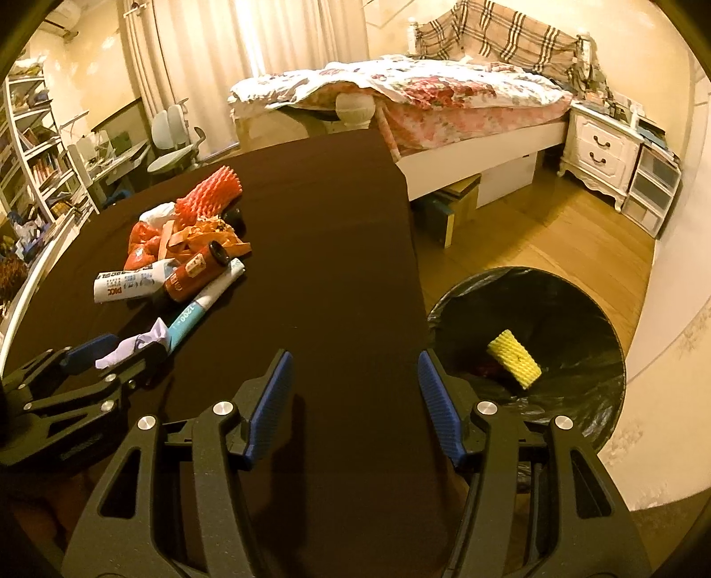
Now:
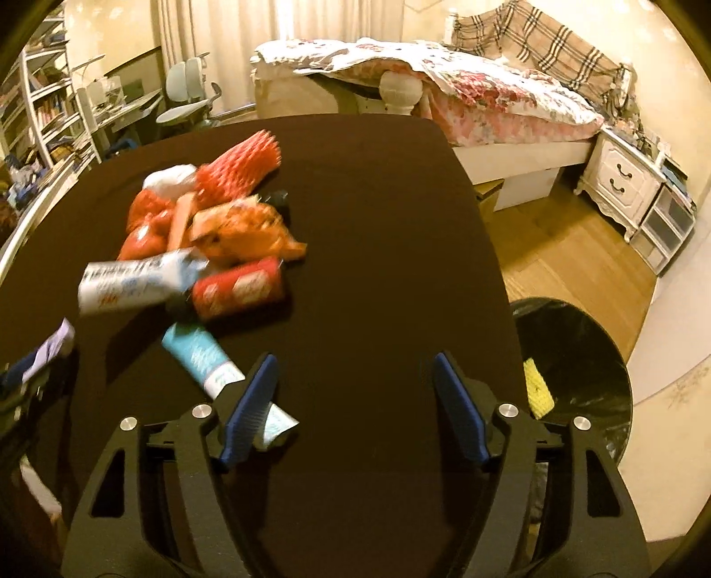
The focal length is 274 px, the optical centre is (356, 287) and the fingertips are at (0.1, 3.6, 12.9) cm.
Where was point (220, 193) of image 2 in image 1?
[194, 217]
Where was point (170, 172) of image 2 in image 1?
[159, 209]
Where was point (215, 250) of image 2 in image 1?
[186, 254]
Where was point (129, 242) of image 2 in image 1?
[130, 259]
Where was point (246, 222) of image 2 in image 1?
[205, 230]
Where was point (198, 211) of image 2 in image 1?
[177, 231]
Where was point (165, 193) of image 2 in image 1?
[155, 223]
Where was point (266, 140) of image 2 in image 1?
[227, 173]
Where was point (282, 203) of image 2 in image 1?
[236, 216]
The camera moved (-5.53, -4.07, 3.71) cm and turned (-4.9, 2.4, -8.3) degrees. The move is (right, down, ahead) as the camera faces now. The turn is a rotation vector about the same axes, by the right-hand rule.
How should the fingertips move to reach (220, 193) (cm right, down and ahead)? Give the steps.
Match in image 1: (194, 217)
Lens distortion: too large to triangulate
Depth ≈ 17.3 cm
Right of the camera ≈ -9.9 cm
Down from the camera ≈ -6.8 cm
Offset = (right, down, depth) - fingertips = (-9.9, -6.8, 17.3) - (0.1, 3.6, 12.9) = (-10.0, -10.4, 4.4) cm
Between the fingers? no
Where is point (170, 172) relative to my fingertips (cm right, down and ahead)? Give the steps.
Match in image 1: (159, 209)
Lens distortion: too large to triangulate
Depth ≈ 19.3 cm
Right of the camera ≈ -17.1 cm
Down from the camera ≈ -10.5 cm
Offset = (right, down, depth) - fingertips = (-17.1, -10.5, 19.3) - (0.1, 3.6, 12.9) = (-17.2, -14.1, 6.4) cm
Between the fingers? no
